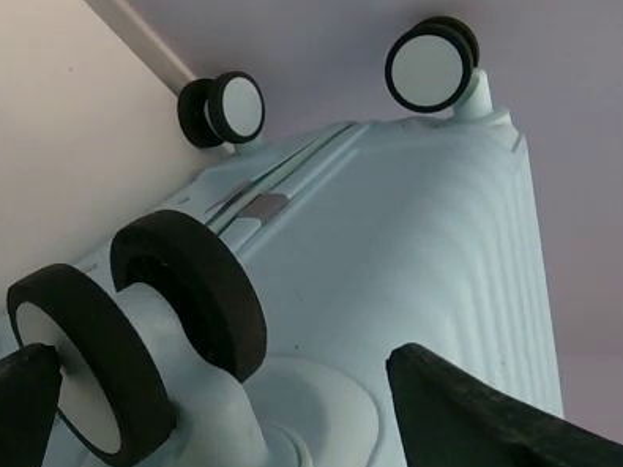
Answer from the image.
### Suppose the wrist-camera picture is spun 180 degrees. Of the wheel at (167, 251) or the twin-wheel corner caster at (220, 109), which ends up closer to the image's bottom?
the twin-wheel corner caster

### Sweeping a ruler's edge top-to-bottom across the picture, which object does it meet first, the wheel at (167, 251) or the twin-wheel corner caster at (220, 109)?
the twin-wheel corner caster

